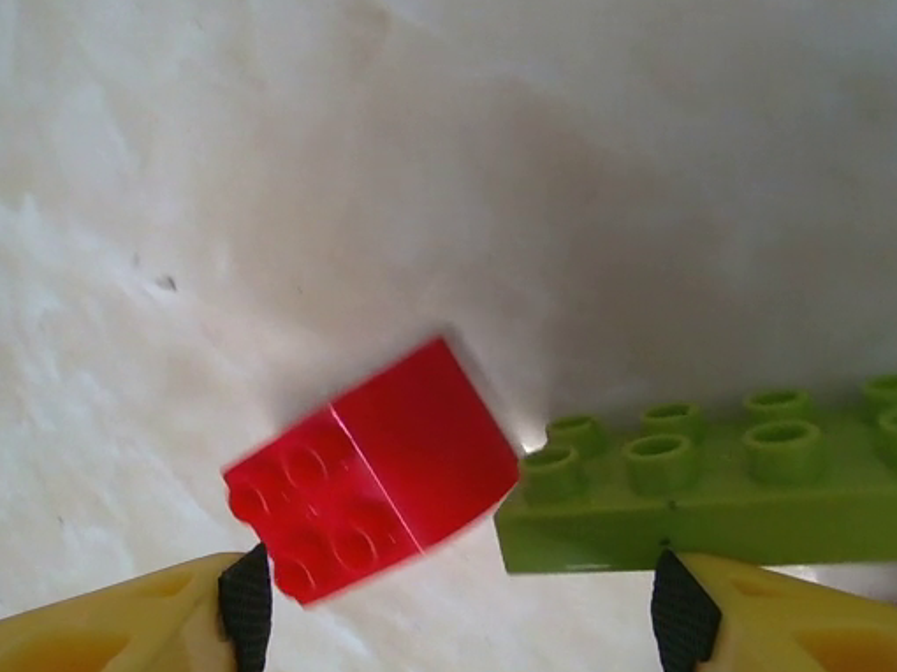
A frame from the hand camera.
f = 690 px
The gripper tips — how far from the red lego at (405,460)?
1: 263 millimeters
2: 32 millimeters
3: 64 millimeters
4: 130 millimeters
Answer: 2
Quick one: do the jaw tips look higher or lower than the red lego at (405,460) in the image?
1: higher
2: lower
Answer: 2
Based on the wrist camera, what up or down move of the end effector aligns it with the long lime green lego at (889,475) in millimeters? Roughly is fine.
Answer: Up by 18 millimeters.
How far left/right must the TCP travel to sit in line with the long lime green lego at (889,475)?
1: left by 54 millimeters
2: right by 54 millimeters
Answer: 2
